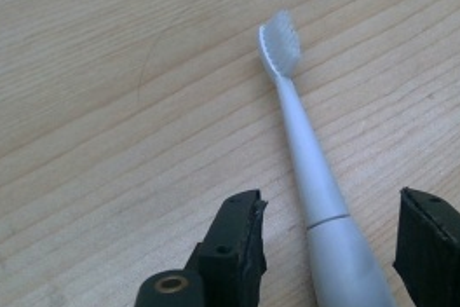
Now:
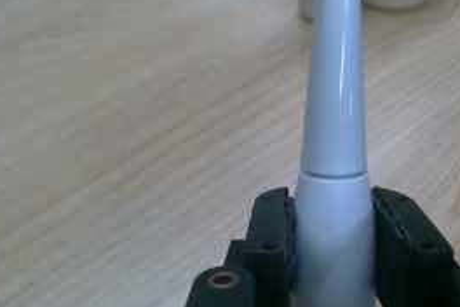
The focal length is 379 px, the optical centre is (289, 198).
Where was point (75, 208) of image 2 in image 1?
[76, 140]
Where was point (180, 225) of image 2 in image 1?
[209, 175]
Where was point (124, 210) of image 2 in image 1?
[138, 148]
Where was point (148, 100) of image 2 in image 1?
[179, 7]
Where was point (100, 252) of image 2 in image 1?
[103, 200]
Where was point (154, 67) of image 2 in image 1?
out of view
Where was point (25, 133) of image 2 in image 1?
[18, 36]
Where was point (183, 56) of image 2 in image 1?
out of view
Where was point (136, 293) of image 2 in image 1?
[146, 259]
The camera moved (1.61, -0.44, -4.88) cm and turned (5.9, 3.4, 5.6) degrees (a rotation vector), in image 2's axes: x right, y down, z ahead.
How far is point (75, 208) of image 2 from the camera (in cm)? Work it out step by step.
In image 1: (76, 140)
Lens distortion: small
Without the rotation = (76, 140) rotated by (-5.9, -3.4, -5.6) degrees = (44, 201)
Shift in x = 44 − 75 = -31 px
Pixels from centre = 44 − 289 = -245 px
Depth = (focal length × move right − pixels from centre × move ahead) ÷ shift = (379 × 1.61 − (-245) × (-4.88)) ÷ (-31) = (610.19 − 1195.6) ÷ (-31) = -585.41 ÷ (-31) = 18.9 cm
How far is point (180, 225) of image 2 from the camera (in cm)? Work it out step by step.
In image 1: (209, 175)
Lens distortion: small
Without the rotation = (209, 175) rotated by (-5.9, -3.4, -5.6) degrees = (185, 223)
Shift in x = 185 − 180 = 5 px, too small to triangulate
Estimated depth ≈ 19.0 cm
